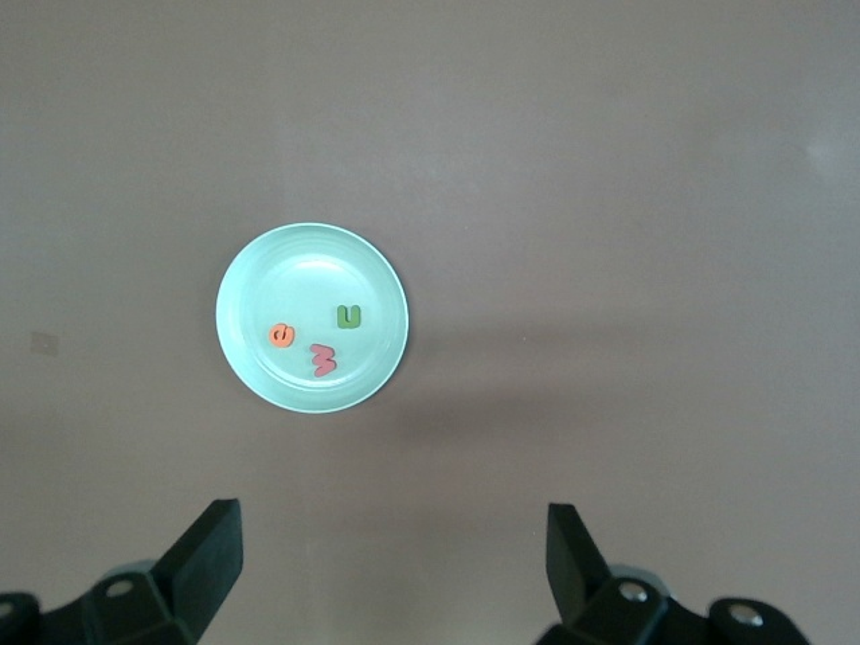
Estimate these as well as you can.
Input: Say whether the blue plate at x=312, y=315 is less than 28 inches from the pincer tips. True or false?
Output: True
